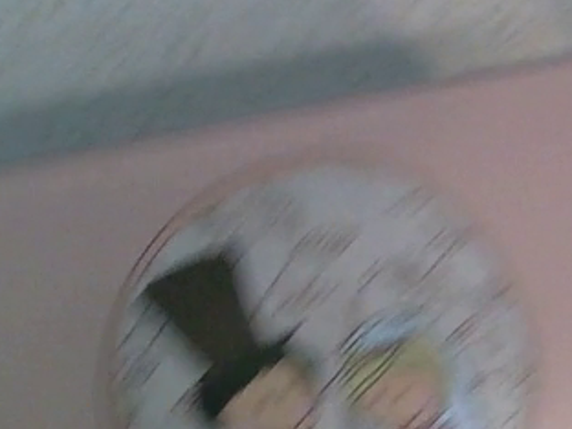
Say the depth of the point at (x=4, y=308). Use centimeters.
The point at (x=4, y=308) sits about 18.6 cm away.

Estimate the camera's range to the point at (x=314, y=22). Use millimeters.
About 319 mm from the camera.

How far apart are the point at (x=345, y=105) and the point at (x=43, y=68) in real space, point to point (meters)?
About 0.144 m apart.

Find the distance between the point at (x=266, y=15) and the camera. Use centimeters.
31.7 cm.

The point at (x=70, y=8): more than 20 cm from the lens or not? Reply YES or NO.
YES

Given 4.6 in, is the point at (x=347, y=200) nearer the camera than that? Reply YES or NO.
NO

